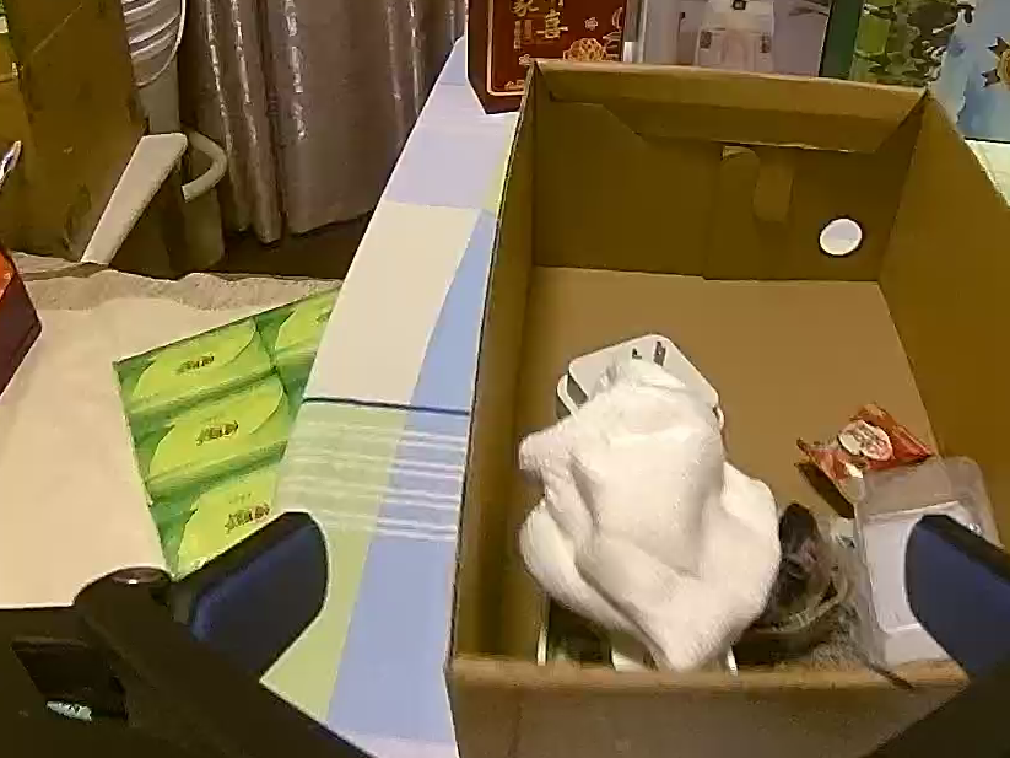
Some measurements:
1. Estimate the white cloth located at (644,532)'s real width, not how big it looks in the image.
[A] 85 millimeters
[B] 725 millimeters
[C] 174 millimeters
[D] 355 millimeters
[A]
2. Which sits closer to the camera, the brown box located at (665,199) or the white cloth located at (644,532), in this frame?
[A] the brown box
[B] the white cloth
[B]
